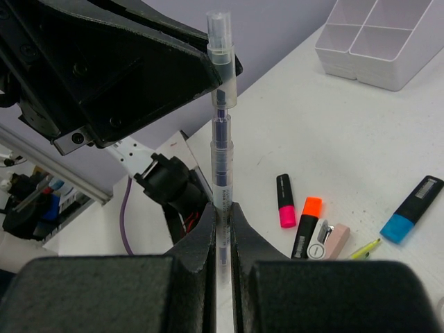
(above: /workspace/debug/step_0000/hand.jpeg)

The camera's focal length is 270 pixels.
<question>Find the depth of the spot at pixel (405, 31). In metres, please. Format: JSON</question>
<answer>{"answer_m": 0.434}</answer>
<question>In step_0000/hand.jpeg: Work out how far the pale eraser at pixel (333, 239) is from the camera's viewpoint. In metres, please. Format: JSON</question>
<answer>{"answer_m": 0.373}</answer>
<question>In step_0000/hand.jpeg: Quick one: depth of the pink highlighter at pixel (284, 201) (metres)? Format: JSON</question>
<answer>{"answer_m": 0.460}</answer>
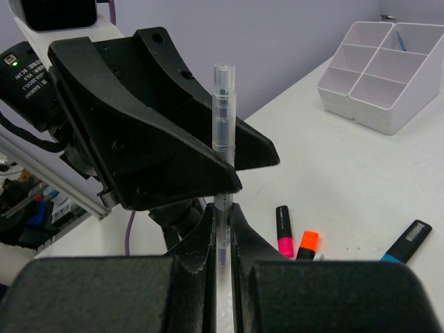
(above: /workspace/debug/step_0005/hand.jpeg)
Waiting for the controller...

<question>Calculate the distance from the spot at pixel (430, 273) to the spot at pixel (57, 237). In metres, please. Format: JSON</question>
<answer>{"answer_m": 0.964}</answer>
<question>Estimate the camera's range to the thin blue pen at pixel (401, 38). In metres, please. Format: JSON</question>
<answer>{"answer_m": 0.515}</answer>
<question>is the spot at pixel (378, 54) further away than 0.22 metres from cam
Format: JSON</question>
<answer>{"answer": true}</answer>
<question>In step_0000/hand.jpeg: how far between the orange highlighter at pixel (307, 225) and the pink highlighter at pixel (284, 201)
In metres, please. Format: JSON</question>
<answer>{"answer_m": 0.062}</answer>
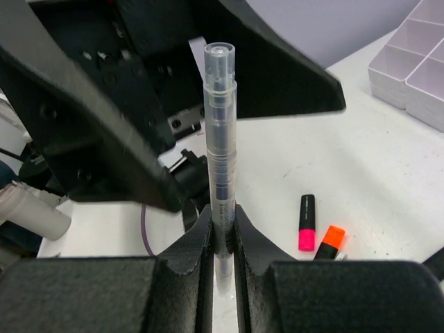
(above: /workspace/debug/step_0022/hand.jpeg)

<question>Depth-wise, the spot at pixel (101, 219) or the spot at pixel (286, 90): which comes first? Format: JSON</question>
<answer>{"answer": "spot at pixel (286, 90)"}</answer>
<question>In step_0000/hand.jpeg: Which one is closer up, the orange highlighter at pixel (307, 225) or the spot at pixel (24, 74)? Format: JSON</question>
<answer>{"answer": "spot at pixel (24, 74)"}</answer>
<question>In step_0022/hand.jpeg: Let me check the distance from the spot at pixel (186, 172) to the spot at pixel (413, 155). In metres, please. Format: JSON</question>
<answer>{"answer_m": 0.392}</answer>
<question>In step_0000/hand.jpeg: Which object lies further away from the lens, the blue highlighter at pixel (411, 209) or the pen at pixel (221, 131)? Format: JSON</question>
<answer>{"answer": "blue highlighter"}</answer>
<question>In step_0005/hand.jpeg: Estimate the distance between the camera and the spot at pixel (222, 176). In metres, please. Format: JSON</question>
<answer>{"answer_m": 0.128}</answer>
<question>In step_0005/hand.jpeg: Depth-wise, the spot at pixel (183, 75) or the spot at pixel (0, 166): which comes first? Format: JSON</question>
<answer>{"answer": "spot at pixel (183, 75)"}</answer>
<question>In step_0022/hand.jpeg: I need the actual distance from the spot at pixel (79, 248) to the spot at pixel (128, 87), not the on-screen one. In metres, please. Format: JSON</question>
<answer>{"answer_m": 0.713}</answer>
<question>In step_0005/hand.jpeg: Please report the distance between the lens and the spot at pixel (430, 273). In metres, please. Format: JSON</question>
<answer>{"answer_m": 0.361}</answer>
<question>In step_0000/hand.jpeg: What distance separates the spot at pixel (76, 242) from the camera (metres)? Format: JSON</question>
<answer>{"answer_m": 0.767}</answer>
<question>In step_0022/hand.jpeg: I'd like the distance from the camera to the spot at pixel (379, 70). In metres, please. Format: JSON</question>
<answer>{"answer_m": 0.545}</answer>
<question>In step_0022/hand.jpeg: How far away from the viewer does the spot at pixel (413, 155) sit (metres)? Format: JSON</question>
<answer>{"answer_m": 0.461}</answer>
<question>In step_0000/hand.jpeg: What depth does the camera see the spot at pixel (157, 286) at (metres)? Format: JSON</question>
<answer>{"answer_m": 0.034}</answer>
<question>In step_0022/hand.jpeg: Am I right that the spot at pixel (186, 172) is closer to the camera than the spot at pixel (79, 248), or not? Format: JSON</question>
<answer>{"answer": true}</answer>
